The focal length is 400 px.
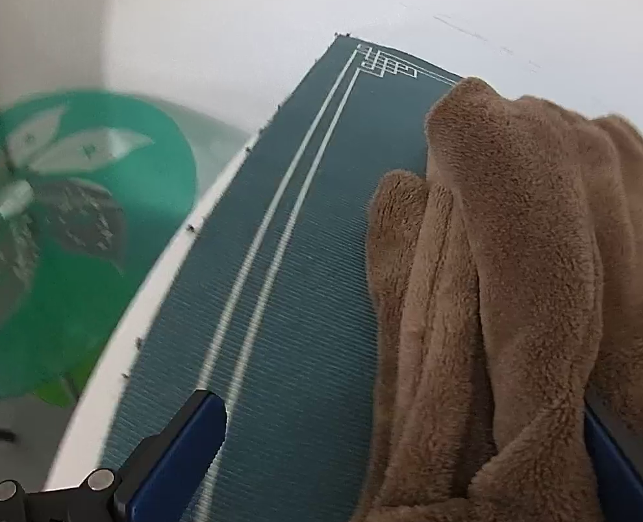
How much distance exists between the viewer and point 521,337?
87 mm

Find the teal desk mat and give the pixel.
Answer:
(295,302)

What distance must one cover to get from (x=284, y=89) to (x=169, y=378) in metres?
0.465

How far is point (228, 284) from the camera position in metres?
0.167

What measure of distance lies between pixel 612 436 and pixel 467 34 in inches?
19.18

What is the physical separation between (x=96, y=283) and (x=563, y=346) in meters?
0.374

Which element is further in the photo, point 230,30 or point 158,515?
point 230,30

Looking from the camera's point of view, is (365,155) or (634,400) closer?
(634,400)

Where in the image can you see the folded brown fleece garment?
[536,328]

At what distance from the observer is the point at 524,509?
6.6 centimetres

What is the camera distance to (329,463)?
0.128m

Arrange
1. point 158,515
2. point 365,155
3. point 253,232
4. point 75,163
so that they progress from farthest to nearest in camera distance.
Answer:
point 75,163 > point 365,155 > point 253,232 > point 158,515

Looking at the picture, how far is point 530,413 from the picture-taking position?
7.7 cm

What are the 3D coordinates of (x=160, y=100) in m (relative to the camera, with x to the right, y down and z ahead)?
(-0.248, -0.236, 0.532)

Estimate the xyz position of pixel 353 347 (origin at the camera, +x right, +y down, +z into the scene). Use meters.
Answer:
(0.013, 0.035, 0.162)

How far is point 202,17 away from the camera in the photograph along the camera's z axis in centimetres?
43.8

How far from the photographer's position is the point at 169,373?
13.5cm

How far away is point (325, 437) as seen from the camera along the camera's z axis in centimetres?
13.4

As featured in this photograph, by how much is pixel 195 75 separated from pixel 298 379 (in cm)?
49.8
